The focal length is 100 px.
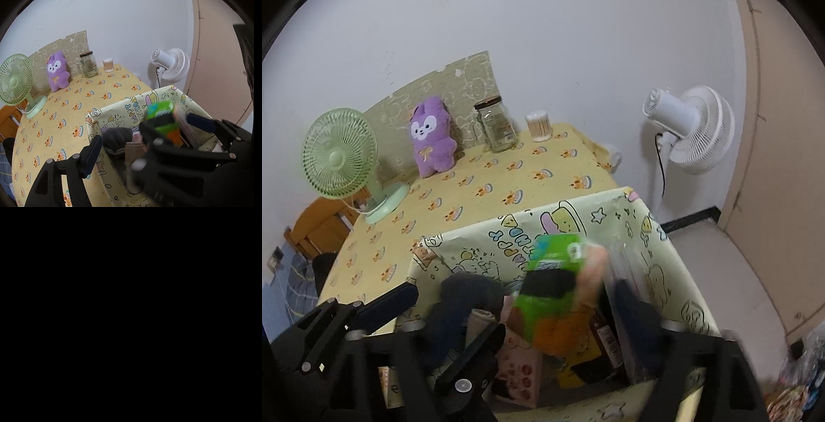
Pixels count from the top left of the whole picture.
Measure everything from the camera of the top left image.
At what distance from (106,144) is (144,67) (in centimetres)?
73.7

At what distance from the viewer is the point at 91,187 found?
14.6 cm

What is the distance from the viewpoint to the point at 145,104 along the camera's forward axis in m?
0.19

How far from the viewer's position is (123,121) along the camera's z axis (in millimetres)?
191

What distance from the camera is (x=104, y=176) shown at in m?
0.09

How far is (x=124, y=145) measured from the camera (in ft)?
0.52

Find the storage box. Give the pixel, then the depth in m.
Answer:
(111, 111), 0.166 m

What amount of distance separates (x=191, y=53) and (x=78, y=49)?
111.7 cm

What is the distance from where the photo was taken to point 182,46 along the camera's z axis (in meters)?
0.74

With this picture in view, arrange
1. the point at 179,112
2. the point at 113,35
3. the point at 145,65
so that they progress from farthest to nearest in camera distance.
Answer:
the point at 145,65
the point at 113,35
the point at 179,112

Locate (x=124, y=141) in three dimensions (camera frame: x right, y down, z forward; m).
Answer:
(-0.007, 0.051, 0.162)

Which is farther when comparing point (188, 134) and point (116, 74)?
point (116, 74)

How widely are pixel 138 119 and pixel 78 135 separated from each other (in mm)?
168

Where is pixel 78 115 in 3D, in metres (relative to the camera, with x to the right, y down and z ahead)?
(-0.161, 0.014, 0.293)

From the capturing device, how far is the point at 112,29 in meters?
0.45

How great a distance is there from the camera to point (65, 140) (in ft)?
0.75

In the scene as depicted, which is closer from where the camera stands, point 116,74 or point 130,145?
point 130,145

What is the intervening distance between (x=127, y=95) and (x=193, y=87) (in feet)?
3.47
